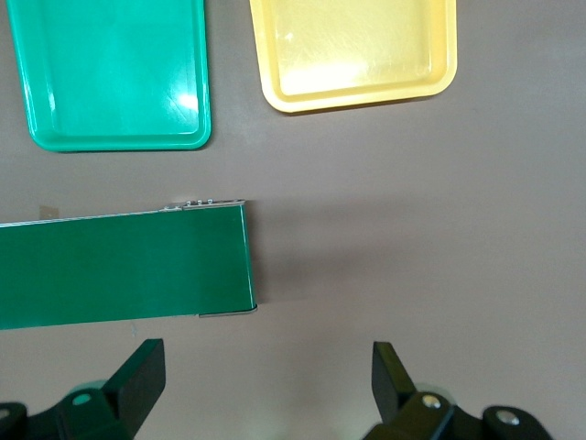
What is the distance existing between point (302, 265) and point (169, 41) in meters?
0.375

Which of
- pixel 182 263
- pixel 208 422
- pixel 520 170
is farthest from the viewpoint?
pixel 208 422

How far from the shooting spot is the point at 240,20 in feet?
1.588

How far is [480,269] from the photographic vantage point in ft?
1.839

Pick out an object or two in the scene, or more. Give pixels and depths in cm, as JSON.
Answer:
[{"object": "yellow tray", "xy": [357, 47], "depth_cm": 49.1}, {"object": "green tray", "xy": [111, 74], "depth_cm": 49.7}]

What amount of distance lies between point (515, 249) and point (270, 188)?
397mm

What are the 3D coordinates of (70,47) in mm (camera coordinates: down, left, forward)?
(-243, 314, 490)

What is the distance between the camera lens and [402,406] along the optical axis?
0.111 m

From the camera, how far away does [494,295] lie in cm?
57.0

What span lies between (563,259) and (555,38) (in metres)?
0.331

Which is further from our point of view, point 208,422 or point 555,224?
point 208,422

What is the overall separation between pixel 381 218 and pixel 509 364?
34.4 cm

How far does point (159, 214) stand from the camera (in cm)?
46.8

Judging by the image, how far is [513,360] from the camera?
595 millimetres

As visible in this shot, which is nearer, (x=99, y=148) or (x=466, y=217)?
(x=99, y=148)

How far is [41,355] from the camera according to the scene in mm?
586

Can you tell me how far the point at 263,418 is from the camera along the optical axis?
2.019ft

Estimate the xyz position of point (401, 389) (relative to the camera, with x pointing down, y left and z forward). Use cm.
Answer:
(5.4, -3.4, 11.4)
